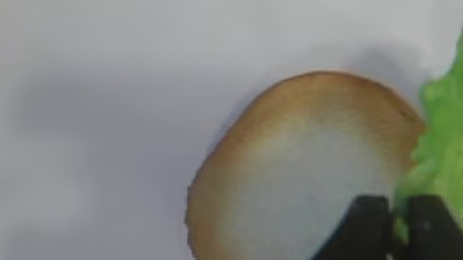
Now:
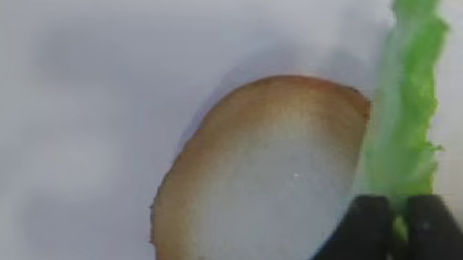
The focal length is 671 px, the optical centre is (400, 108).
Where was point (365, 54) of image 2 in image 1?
[401, 57]
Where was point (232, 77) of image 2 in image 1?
[272, 72]
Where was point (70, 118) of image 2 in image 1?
[111, 103]
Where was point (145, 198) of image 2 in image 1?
[177, 183]
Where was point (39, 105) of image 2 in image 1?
[81, 88]
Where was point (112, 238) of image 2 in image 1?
[141, 220]
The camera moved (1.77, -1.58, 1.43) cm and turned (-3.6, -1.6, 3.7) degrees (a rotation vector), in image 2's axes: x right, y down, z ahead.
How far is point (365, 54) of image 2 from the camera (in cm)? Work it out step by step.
In image 1: (401, 57)
Lens distortion: small
Without the rotation = (401, 57) rotated by (3.6, 1.6, -3.7) degrees = (415, 14)
Shift in x = 415 - 365 = 50 px
Pixels from centre = 415 - 400 = 15 px
Depth = (focal length * move right - pixels from centre * move ahead) / shift = (671 * 1.77 - 15 * 1.43) / 50 = (1187.67 - 21.45) / 50 = 1166.22 / 50 = 23.3 cm
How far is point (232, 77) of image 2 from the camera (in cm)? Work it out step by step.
In image 1: (272, 72)
Lens distortion: small
Without the rotation = (272, 72) rotated by (3.6, 1.6, -3.7) degrees = (287, 38)
Shift in x = 287 - 232 = 55 px
Pixels from centre = 287 - 400 = -113 px
Depth = (focal length * move right - pixels from centre * move ahead) / shift = (671 * 1.77 - (-113) * 1.43) / 55 = (1187.67 - (-161.59)) / 55 = 1349.26 / 55 = 24.5 cm
